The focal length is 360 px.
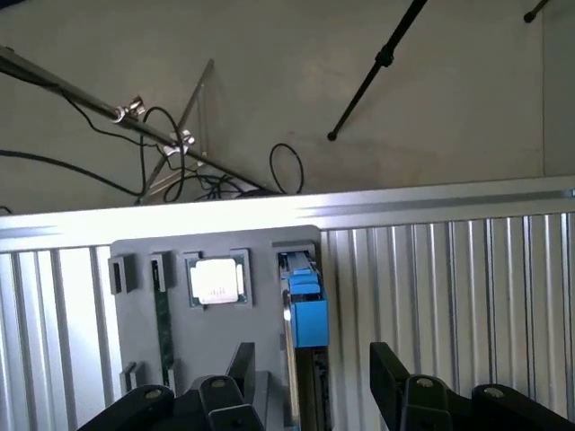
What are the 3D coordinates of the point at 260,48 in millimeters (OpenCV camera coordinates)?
(-90, -576, 1180)

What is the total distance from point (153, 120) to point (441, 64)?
39.08 inches

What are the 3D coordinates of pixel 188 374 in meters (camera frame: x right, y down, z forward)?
(-0.099, 0.156, 0.353)

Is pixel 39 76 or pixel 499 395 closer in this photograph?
pixel 499 395

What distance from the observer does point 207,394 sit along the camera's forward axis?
91mm

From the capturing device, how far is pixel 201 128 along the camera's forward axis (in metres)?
1.178

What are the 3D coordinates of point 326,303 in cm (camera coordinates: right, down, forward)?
(2.2, 4.7, 19.8)

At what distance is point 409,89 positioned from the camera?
1.192 m

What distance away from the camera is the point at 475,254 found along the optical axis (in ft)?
1.180

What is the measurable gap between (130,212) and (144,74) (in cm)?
100.7

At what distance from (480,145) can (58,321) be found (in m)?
1.279

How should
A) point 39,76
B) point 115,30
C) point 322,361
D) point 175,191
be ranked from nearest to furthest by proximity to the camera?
point 322,361
point 39,76
point 175,191
point 115,30

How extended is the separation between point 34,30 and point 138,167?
578 millimetres

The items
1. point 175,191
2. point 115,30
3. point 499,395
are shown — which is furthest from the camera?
point 115,30

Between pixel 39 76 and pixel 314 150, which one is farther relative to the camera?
pixel 314 150

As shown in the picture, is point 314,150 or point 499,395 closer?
point 499,395

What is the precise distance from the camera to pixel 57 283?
35.4cm

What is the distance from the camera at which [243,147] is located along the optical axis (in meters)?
1.182

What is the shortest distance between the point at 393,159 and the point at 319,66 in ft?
1.314

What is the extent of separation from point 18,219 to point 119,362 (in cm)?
17.6

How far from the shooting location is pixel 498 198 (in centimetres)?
35.6

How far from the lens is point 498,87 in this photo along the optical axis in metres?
1.193

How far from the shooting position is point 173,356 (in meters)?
0.349
